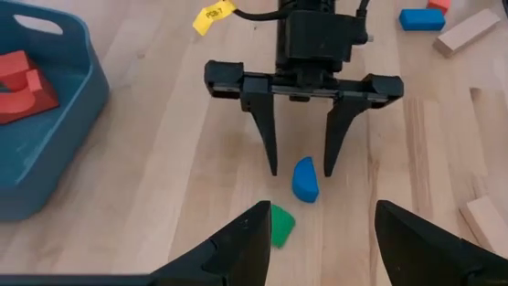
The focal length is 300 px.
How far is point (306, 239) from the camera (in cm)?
28.4
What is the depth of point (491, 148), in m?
0.348
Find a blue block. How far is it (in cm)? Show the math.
Pixel: (418, 19)
Edge pixels: (399, 20), (444, 20)
Apparent size = 444 − 399 = 45 px
Physical size ≈ 6.4 cm
Distance = focal length × physical size / apparent size = 300 × 6.4 / 45 = 42.7 cm
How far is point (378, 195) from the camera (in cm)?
31.0
